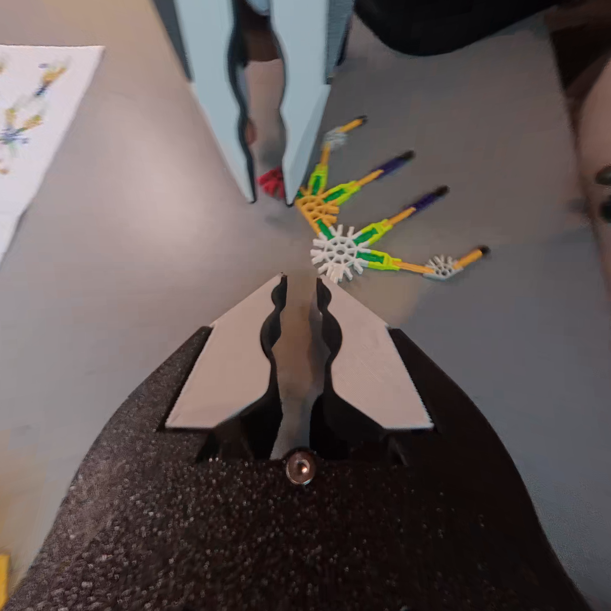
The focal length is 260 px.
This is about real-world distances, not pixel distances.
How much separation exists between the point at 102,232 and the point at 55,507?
6.78 inches

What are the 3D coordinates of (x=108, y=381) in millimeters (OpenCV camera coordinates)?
(-122, 47, 159)

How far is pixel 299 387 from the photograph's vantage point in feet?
0.491

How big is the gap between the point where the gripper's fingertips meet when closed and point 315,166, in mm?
94

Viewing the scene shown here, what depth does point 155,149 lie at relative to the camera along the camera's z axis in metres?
0.206

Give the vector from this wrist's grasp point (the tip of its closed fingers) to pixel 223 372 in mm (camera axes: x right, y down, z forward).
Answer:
(-25, 35, -75)

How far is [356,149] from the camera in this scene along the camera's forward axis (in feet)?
0.629

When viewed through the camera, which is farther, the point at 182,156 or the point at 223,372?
the point at 182,156

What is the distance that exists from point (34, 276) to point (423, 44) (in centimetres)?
34.3

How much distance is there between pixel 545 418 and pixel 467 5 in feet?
0.970

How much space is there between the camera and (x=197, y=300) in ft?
0.555

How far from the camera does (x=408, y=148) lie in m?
0.188

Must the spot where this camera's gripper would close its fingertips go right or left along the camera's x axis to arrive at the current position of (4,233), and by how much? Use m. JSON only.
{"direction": "left", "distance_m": 0.228}

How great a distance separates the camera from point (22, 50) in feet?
0.819

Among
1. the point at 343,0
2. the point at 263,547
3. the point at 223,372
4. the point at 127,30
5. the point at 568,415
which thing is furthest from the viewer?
the point at 127,30

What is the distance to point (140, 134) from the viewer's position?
0.692 feet

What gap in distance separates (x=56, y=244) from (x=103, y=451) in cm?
20.4

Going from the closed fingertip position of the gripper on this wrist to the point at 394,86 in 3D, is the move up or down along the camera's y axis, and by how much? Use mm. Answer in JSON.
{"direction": "up", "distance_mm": 161}

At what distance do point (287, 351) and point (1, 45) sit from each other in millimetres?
417

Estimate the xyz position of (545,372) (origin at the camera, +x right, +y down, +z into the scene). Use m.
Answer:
(0.132, 0.037, 0.141)

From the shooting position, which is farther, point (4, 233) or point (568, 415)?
point (4, 233)

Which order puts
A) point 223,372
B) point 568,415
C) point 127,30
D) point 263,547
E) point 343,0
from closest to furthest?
point 263,547, point 223,372, point 343,0, point 568,415, point 127,30

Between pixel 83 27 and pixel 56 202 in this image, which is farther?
pixel 83 27

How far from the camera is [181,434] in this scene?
0.062m

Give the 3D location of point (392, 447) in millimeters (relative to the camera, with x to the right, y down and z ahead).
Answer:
(21, 34, 62)

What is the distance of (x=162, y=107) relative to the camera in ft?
0.713

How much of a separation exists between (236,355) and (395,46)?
0.924 feet
